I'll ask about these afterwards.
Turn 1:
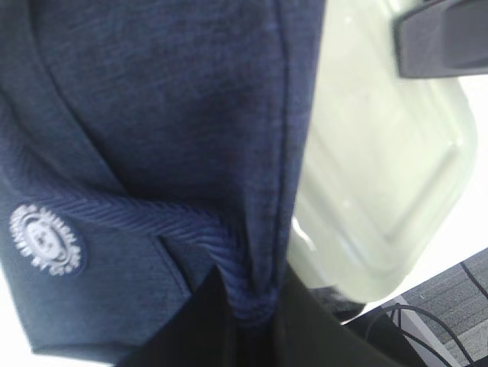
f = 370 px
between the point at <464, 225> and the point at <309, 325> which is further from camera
The point at <464, 225>
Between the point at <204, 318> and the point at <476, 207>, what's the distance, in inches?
Roughly 15.6 in
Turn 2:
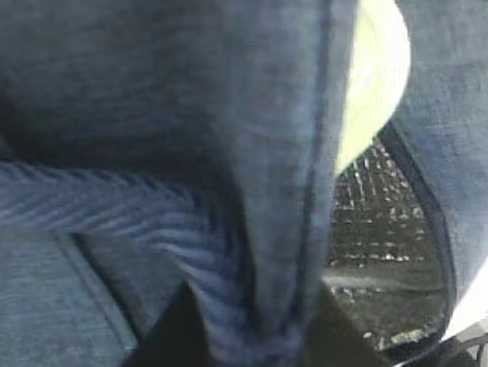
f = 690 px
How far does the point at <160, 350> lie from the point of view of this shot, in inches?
Roughly 3.4 in
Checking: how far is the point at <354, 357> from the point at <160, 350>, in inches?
Roughly 0.9 in
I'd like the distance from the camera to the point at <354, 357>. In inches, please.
Roughly 3.4 in
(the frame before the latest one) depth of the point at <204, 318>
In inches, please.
Roughly 3.1 in
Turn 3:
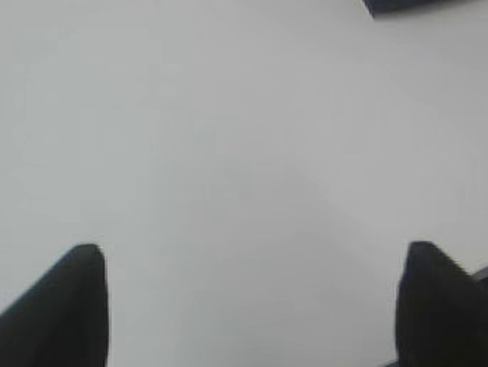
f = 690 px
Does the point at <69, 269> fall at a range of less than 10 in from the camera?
Yes
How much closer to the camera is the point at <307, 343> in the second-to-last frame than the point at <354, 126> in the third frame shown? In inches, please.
12.4 in
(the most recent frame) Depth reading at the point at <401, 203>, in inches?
Roughly 14.7 in
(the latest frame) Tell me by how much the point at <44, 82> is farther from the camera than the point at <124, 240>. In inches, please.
Roughly 2.5 in
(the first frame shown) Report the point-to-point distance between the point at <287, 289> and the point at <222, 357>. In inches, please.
Roughly 1.1 in
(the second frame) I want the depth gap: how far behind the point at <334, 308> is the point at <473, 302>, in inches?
Roughly 11.5 in
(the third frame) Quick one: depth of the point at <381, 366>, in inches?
Roughly 13.1 in
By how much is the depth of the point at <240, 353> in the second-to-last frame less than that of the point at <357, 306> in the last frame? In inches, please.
10.3 in
